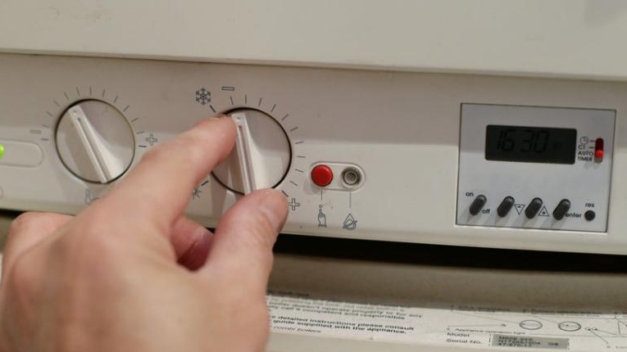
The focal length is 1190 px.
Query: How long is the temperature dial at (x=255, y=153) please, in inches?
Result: 1.7 in
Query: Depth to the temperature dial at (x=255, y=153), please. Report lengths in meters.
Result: 0.608 m
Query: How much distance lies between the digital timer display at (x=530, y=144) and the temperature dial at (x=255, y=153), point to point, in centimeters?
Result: 13.7 cm
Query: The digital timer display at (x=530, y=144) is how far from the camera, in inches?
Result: 23.2 in
